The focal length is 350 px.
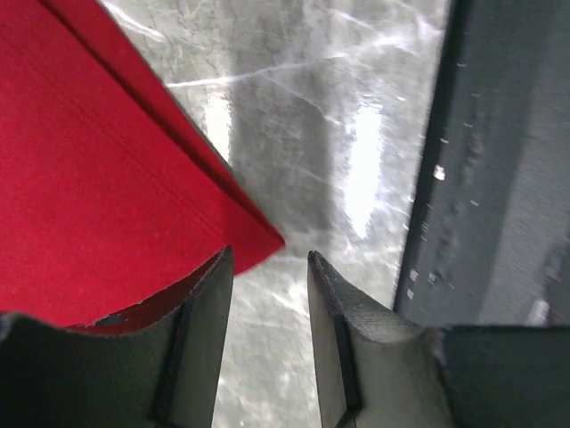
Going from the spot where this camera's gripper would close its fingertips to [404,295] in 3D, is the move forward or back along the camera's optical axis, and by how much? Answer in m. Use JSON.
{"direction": "forward", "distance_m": 0.026}

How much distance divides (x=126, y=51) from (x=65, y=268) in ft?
0.365

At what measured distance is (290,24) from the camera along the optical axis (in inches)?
4.96

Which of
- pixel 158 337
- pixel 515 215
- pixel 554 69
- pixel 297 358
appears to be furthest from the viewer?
pixel 297 358

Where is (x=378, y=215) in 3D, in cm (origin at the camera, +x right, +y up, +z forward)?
(4.3, 0.0, 15.8)

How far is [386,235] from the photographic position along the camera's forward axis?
0.162 meters

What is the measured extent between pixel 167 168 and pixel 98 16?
0.061 metres

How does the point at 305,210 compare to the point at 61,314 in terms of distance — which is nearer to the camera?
the point at 305,210

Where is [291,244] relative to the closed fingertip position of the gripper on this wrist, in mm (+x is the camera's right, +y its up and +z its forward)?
(10, 4, 16)

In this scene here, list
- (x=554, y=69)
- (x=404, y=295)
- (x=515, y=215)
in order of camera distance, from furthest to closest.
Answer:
(x=404, y=295) > (x=515, y=215) > (x=554, y=69)

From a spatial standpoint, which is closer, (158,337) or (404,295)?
(158,337)

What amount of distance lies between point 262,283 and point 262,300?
1.0 centimetres

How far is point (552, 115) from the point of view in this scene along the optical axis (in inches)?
5.26

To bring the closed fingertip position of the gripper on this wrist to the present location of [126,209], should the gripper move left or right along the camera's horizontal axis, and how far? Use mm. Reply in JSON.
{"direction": "left", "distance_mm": 66}

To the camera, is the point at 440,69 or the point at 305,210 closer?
the point at 440,69

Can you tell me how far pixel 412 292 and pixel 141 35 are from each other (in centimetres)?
16.5

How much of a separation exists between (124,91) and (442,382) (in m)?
0.147

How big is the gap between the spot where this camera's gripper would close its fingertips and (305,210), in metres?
0.027

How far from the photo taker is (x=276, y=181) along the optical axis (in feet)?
0.499

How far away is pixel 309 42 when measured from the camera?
128 millimetres

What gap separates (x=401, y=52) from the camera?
12.9 centimetres

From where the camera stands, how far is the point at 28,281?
0.178m

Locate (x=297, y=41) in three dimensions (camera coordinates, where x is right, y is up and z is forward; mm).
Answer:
(5, 65, 128)

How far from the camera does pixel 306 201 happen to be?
15.6 cm

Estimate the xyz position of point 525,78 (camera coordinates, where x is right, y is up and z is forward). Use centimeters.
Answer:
(9.0, 5.1, 12.9)

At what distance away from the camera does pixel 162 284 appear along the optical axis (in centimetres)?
17.7

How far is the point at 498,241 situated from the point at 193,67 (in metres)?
0.151
